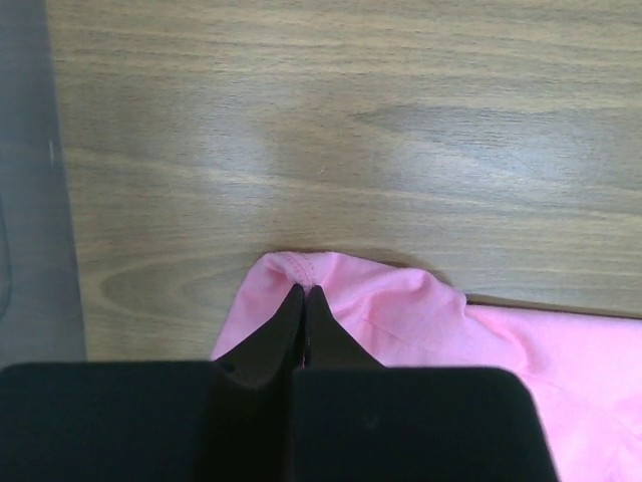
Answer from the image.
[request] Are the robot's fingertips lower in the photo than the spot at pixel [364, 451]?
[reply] No.
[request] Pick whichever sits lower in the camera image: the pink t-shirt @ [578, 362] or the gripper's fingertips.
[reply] The pink t-shirt @ [578, 362] is lower in the camera image.
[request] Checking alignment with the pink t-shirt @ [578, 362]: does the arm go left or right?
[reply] From what I can see, right.
